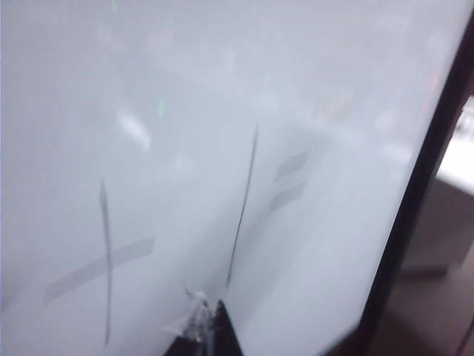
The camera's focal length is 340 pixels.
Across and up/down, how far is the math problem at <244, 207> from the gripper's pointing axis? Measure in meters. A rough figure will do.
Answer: 0.01 m to the right; 0.06 m down.
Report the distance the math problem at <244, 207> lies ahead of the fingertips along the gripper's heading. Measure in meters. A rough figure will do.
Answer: Approx. 0.14 m.
